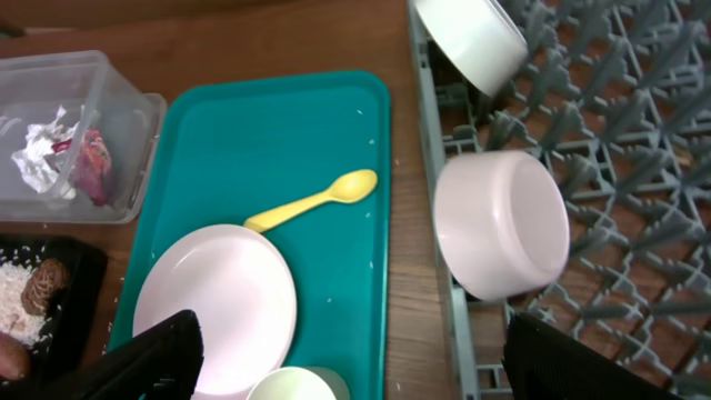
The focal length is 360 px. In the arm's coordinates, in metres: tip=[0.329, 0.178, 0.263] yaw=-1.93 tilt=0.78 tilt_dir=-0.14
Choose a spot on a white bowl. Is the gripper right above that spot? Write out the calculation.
White bowl: pixel (502, 228)
Where the gripper would land: (410, 324)
Offset right in the picture ≈ 0.068 m
Offset up in the picture ≈ 0.060 m
Picture right, in the arm's axes = (cos(yaw), sin(yaw)) = (cos(-1.93), sin(-1.93)) = (-0.352, -0.936)
Picture up, in the arm's axes = (-sin(yaw), cos(yaw)) = (0.936, -0.352)
Move = offset right × picture right + offset up × picture up = 0.068 × (-0.352, -0.936) + 0.060 × (0.936, -0.352) = (0.032, -0.085) m
Goal = tip + move = (0.329, 0.178) + (0.032, -0.085) = (0.361, 0.093) m
Distance to move = √(0.032² + (-0.085)²) = 0.091 m
Lined up (within 0.02 m)? 0.091 ≥ 0.02, so no
